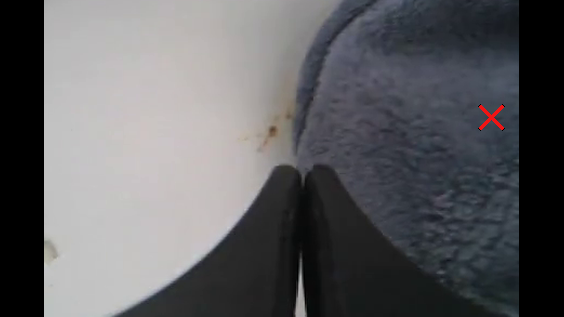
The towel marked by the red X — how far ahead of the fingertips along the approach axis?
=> 0.02 m
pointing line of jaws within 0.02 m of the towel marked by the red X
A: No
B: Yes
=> A
